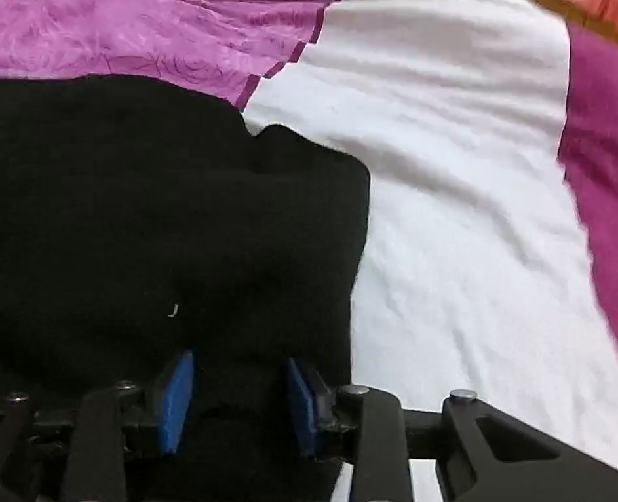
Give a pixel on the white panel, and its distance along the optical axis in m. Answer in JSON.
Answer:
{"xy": [448, 158], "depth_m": 0.365}

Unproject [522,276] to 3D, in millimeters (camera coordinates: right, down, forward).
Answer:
(135, 15, 289)

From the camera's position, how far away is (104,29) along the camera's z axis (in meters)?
0.416

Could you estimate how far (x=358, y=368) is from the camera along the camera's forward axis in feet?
0.619

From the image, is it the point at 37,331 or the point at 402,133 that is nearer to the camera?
the point at 37,331

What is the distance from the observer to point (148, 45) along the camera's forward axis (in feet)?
1.322

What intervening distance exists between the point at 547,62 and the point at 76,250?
0.515 m

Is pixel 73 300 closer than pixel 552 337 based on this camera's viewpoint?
Yes

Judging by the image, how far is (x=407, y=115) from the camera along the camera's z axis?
16.93 inches

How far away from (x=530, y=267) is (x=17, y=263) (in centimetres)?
29.0

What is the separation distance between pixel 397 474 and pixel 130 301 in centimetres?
9.6

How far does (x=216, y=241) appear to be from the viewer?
15.4cm

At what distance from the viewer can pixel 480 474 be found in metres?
0.065

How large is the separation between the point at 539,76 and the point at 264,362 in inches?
18.79

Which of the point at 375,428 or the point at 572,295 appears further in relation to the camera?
the point at 572,295

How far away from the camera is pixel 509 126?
1.504 ft

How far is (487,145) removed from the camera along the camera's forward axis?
42.5cm

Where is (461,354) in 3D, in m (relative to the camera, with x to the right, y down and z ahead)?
(0.071, 0.047, 0.214)
